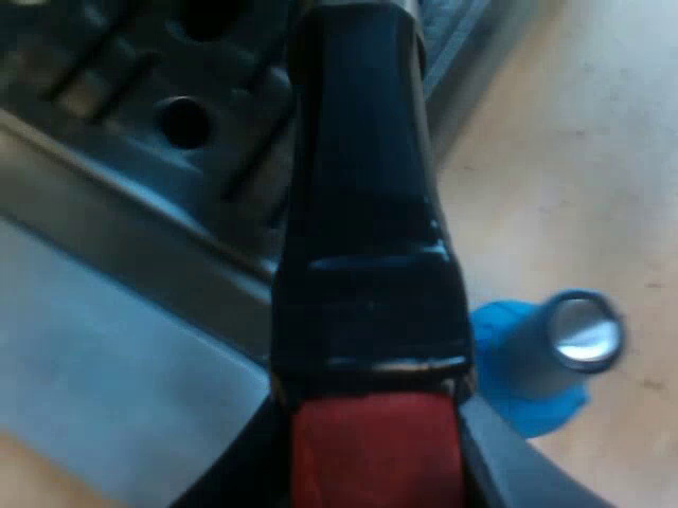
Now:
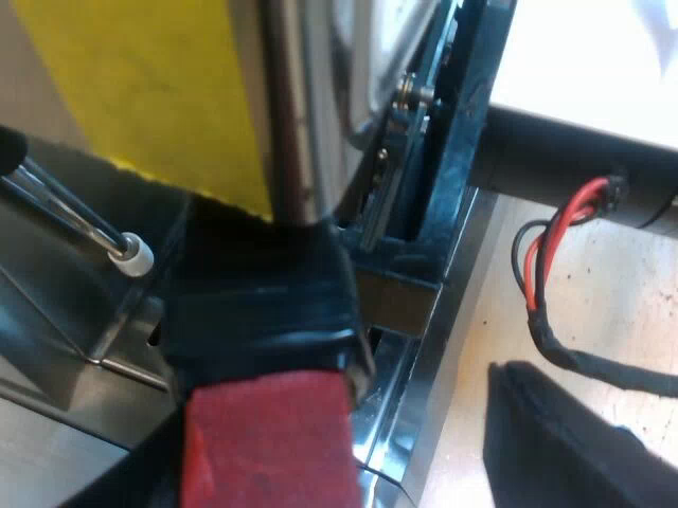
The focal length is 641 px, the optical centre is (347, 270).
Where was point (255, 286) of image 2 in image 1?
moved
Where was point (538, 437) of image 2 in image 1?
on the gripper
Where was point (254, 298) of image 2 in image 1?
moved
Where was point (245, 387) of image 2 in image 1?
moved
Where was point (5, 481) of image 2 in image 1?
out of view
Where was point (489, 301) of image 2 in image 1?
[481, 142]
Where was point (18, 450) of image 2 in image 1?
out of view
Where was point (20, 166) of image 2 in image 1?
out of view
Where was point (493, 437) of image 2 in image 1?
on the gripper
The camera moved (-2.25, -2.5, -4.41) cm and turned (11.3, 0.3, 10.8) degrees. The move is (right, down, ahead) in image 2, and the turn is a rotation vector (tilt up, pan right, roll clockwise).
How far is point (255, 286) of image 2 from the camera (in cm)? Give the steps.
Same point in image 1: it moved, so can't triangulate
Estimated depth ≈ 8.2 cm
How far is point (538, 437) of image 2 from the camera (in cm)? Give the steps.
Same point in image 1: it moves with the camera, so can't triangulate
Estimated depth ≈ 9.1 cm
